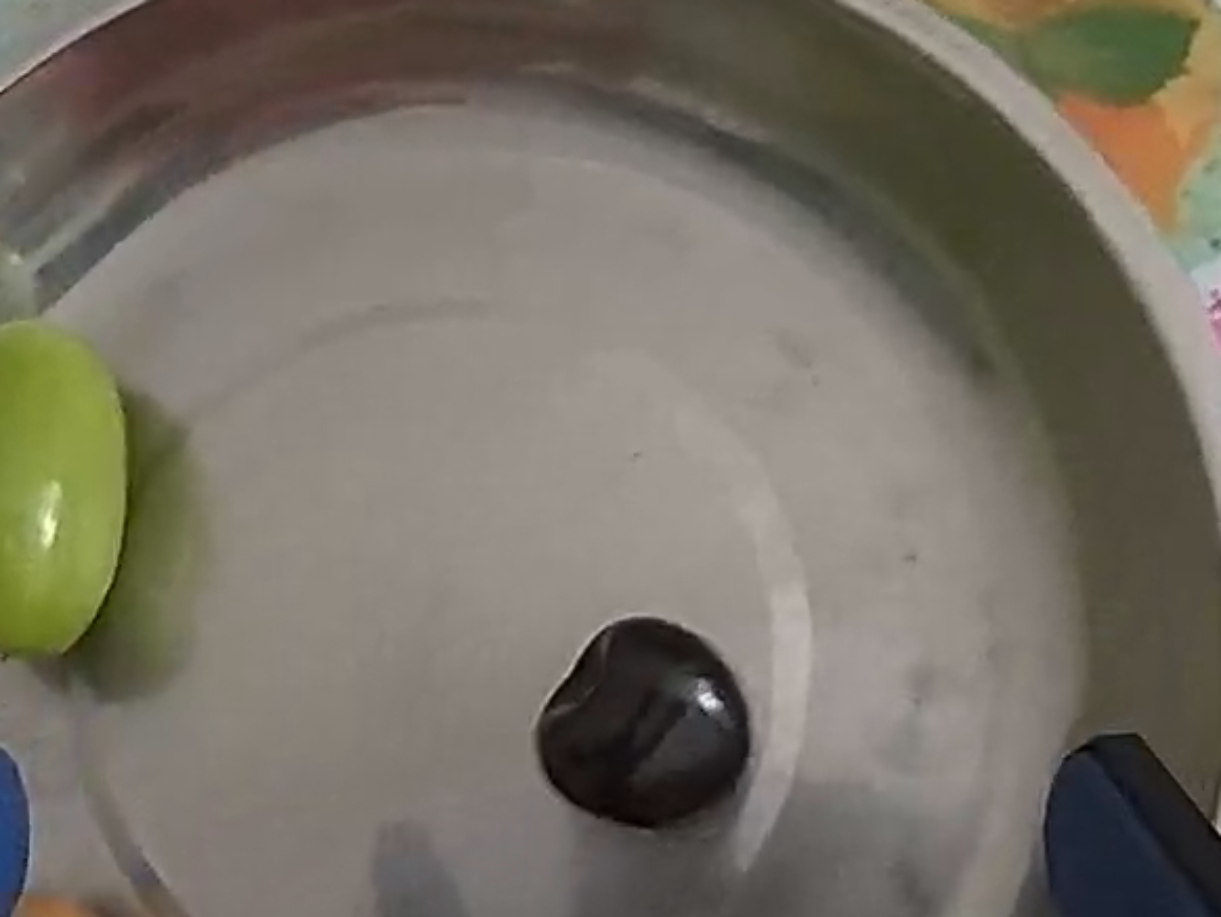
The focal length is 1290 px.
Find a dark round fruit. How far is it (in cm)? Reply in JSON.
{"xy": [643, 729], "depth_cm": 15.8}
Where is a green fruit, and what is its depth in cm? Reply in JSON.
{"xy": [13, 445], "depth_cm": 17.6}
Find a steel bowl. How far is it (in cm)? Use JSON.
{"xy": [527, 265], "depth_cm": 20.7}
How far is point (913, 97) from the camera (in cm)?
17.8
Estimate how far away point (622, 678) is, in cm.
16.0
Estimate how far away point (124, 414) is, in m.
0.208
